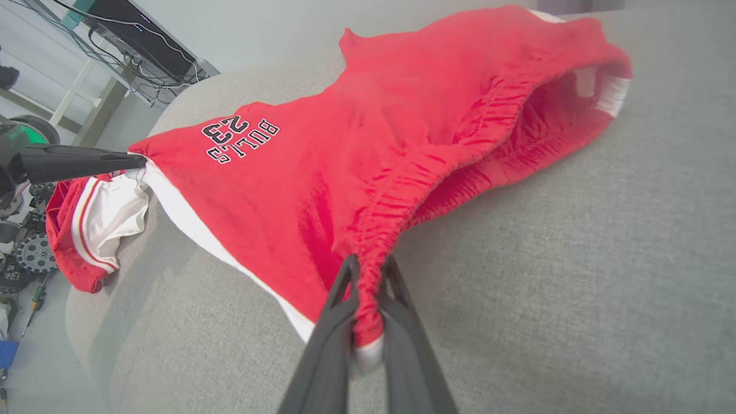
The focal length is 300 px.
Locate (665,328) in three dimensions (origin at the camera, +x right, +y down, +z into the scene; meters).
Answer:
(0.129, 0.053, 0.126)

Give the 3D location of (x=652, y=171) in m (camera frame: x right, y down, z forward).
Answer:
(0.152, -0.019, 0.158)

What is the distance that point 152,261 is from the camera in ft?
0.965

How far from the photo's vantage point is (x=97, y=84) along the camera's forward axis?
1.925 m

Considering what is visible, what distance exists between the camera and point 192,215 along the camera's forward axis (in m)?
0.188

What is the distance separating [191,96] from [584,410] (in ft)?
1.872

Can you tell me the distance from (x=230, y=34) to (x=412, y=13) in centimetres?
50.4

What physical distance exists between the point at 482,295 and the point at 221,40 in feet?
3.061

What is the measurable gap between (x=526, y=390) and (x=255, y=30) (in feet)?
2.776

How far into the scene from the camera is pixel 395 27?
1.793 feet

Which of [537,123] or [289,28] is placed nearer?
[537,123]

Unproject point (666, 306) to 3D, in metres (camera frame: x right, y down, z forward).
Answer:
(0.132, 0.044, 0.129)

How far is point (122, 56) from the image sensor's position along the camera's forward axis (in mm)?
1587

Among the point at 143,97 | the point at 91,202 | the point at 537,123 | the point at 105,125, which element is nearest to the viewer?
the point at 537,123

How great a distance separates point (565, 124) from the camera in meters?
0.163

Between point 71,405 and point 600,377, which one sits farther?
point 71,405

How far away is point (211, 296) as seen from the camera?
23.9 centimetres

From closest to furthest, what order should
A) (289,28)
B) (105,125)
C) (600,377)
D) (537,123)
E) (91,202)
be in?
(600,377), (537,123), (91,202), (289,28), (105,125)

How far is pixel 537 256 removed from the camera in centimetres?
15.9

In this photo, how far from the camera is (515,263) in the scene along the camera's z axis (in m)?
0.161

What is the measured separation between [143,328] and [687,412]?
0.365 m

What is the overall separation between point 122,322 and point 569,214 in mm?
382
